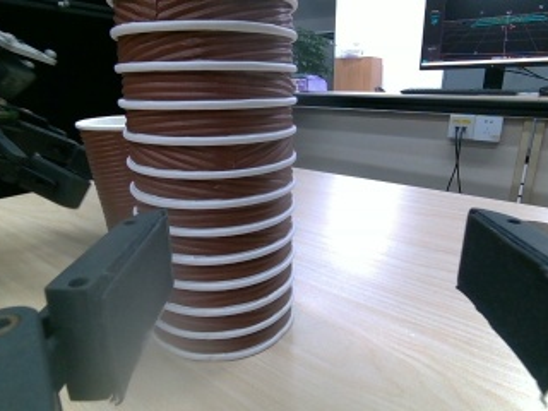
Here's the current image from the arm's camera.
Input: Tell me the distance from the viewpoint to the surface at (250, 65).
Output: 15.4 centimetres
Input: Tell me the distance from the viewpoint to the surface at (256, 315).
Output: 19.1 centimetres
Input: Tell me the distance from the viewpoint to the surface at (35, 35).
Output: 109.5 centimetres
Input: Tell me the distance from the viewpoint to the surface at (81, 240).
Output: 34.9 centimetres
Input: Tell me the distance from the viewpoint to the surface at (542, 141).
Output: 117.0 centimetres
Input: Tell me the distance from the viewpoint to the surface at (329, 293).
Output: 25.3 centimetres
